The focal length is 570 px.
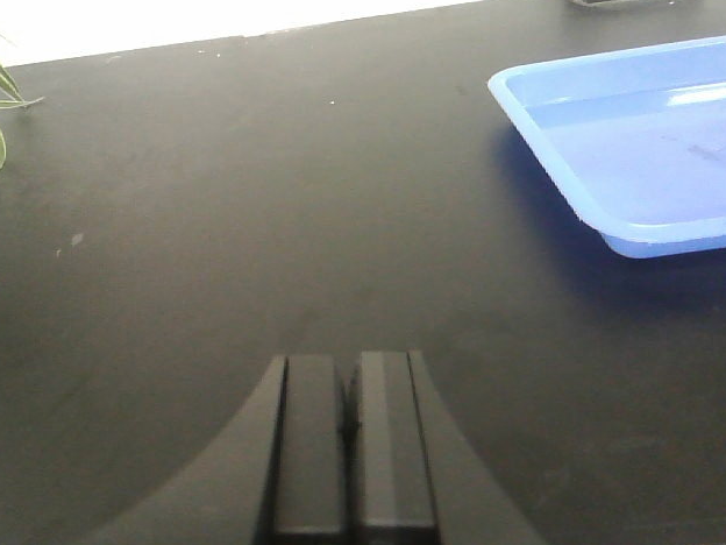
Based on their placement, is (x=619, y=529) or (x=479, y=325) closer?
(x=619, y=529)

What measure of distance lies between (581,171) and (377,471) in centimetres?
36.6

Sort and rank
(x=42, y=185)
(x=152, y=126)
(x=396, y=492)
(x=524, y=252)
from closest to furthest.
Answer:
(x=396, y=492) → (x=524, y=252) → (x=42, y=185) → (x=152, y=126)

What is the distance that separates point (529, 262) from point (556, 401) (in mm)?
97

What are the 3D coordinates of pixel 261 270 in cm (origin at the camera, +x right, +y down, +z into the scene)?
(-6.4, -0.1, 35.9)

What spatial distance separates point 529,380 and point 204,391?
15.7 cm

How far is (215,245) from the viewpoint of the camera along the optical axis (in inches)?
15.27

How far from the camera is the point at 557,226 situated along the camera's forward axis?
1.164 feet

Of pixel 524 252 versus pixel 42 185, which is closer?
pixel 524 252

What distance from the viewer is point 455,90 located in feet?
1.78

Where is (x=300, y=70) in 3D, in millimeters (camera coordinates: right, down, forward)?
(-71, -230, 644)

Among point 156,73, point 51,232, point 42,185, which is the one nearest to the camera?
point 51,232

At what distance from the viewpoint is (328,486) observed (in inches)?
3.17

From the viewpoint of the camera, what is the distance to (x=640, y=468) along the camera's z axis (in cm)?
23.0

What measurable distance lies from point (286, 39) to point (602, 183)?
499 millimetres

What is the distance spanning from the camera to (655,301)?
0.977ft

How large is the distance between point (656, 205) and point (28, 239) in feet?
1.43

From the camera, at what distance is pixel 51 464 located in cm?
26.3

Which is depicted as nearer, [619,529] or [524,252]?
[619,529]

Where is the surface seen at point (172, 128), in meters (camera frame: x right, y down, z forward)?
(-0.187, -0.142, 0.556)

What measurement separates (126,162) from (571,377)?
41.7 centimetres

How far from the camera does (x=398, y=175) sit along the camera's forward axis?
0.43m

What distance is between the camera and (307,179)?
443 mm
